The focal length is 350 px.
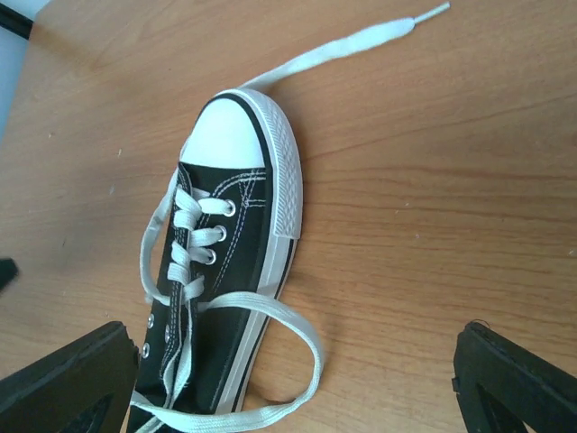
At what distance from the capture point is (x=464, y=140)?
0.167 meters

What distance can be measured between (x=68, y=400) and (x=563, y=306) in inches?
6.33

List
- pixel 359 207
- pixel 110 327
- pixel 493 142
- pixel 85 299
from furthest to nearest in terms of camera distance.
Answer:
1. pixel 85 299
2. pixel 359 207
3. pixel 493 142
4. pixel 110 327

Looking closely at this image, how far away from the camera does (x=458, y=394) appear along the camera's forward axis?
0.293 ft

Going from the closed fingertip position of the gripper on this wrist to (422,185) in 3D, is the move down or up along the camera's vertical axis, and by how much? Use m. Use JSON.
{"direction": "up", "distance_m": 0.049}

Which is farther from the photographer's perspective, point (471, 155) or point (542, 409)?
point (471, 155)

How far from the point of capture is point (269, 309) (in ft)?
0.585

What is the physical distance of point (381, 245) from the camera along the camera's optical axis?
0.589 ft

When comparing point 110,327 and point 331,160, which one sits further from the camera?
point 331,160

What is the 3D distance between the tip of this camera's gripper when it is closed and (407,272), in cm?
9.3

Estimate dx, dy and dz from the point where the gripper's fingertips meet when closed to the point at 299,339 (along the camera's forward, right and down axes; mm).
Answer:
(99, 5, 34)

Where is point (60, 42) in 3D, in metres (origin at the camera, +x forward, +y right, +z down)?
(0.546, -0.357, -0.271)

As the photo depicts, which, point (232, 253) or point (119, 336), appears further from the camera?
point (232, 253)

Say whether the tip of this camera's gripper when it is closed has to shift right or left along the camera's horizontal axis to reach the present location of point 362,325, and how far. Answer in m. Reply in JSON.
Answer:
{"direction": "right", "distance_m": 0.036}

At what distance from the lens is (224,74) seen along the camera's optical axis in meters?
0.285

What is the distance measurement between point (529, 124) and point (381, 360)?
0.125 m

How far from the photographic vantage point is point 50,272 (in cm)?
39.0

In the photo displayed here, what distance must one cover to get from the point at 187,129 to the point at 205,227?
12.5cm

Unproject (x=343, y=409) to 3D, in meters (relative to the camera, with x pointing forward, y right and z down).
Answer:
(0.173, 0.027, 0.095)

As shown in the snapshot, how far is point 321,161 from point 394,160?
1.77 inches

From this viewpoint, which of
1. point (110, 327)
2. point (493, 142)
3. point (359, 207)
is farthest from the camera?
point (359, 207)

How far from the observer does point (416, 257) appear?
16.8 centimetres

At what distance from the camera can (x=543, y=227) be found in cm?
14.2

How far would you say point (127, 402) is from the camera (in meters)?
0.090

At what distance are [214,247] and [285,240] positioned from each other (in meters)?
0.044

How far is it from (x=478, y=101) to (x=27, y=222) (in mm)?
532

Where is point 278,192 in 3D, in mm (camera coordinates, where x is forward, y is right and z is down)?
(190, -6, -13)
